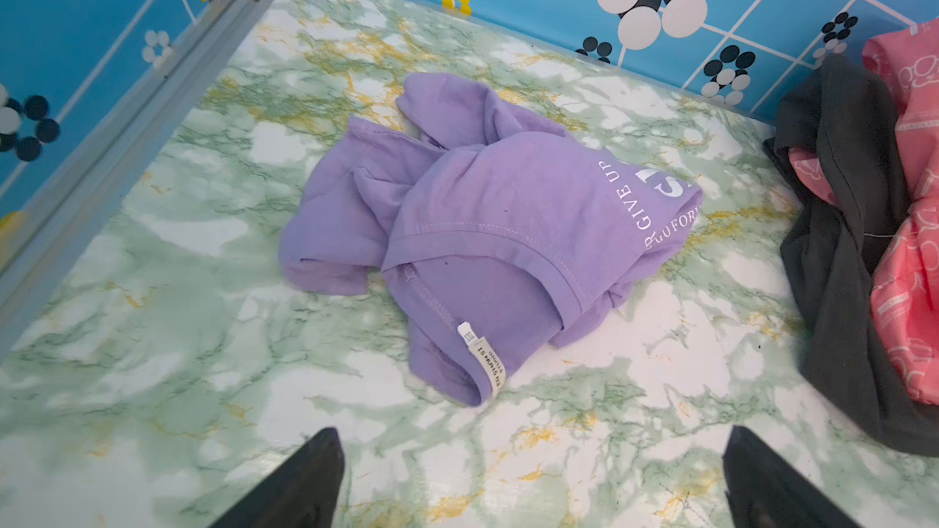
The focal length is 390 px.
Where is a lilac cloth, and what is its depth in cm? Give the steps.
Position in the image: (513, 229)
Endpoints: (317, 166), (610, 309)
Span in the image = sqrt((610 - 317)^2 + (309 - 166)^2) = 326 px
Real span: about 27.5 cm
Depth = focal length * real span / span in the image = 390 * 27.5 / 326 = 32.9 cm
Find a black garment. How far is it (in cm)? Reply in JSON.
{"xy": [835, 118], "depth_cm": 42.5}
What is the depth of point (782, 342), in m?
0.392
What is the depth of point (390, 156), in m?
0.350
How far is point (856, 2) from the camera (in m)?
0.482
